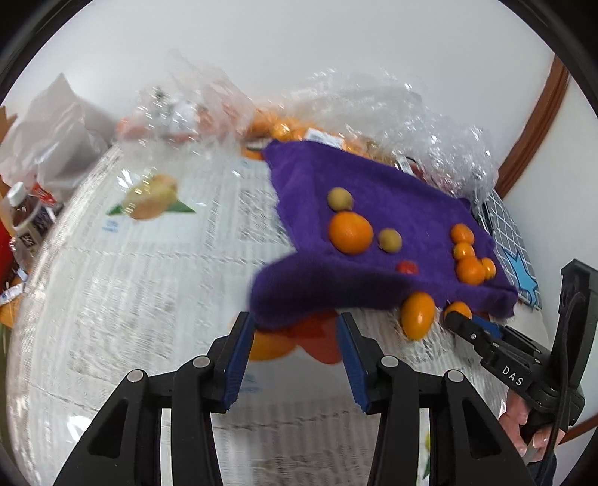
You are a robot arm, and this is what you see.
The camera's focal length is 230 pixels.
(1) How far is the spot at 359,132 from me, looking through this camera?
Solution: 0.349 m.
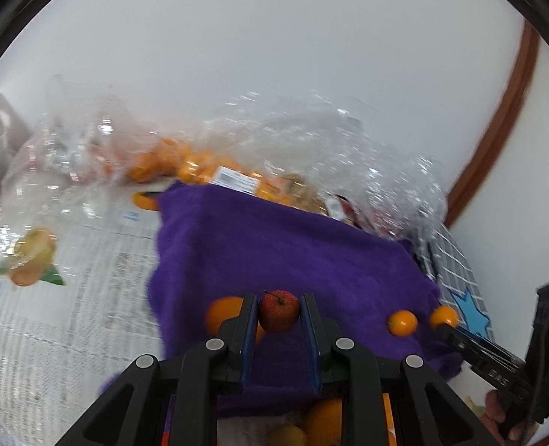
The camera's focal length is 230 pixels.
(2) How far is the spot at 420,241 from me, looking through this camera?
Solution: 0.378 m.
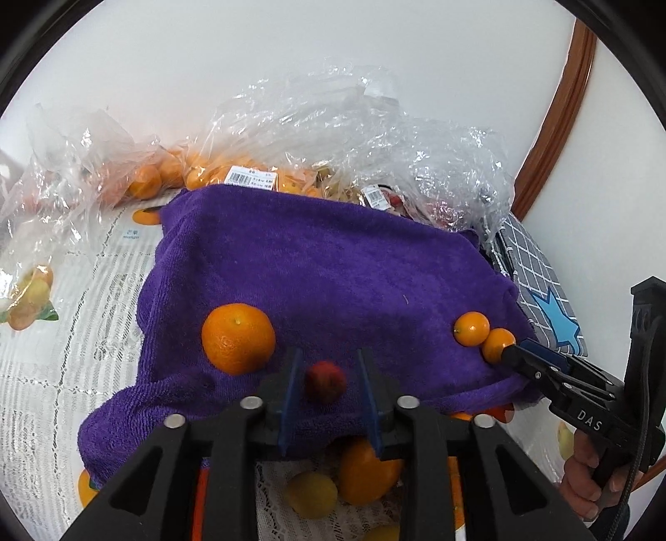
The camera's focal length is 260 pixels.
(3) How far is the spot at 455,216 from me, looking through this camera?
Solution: 0.340 m.
